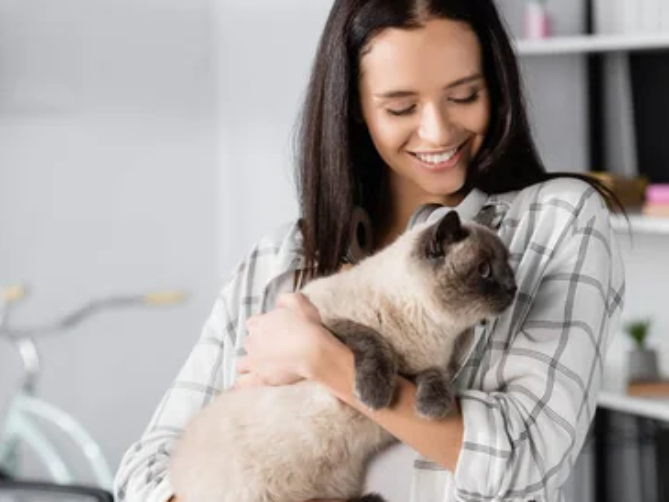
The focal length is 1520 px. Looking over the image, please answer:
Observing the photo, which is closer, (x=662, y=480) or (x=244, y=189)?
(x=662, y=480)

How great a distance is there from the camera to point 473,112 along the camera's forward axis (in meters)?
1.57

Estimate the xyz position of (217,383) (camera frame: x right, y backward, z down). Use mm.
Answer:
(-130, -1686, 147)

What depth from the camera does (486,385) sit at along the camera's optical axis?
1497mm

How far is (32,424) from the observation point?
13.6 feet

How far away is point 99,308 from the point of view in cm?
432

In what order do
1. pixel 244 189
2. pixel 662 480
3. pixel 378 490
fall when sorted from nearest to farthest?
pixel 378 490, pixel 662 480, pixel 244 189

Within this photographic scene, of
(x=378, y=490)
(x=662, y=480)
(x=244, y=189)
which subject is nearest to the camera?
(x=378, y=490)

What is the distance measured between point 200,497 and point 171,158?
302cm

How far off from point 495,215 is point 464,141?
0.31ft

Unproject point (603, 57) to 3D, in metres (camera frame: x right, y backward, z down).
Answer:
(0.69, -3.90, -0.49)

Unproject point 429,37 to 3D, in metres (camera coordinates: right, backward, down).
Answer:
(0.10, -1.56, -0.22)

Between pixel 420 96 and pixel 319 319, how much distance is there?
26 cm

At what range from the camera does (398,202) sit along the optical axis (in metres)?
1.77

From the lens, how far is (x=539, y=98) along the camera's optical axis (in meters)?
3.86

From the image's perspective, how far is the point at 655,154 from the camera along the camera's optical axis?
12.2 feet

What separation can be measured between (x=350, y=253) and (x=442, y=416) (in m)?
0.36

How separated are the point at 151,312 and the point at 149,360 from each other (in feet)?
0.46

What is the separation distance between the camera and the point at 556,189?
155 centimetres

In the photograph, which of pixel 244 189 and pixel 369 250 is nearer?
pixel 369 250

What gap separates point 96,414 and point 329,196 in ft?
9.36

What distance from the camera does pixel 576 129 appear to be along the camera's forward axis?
3.90 meters
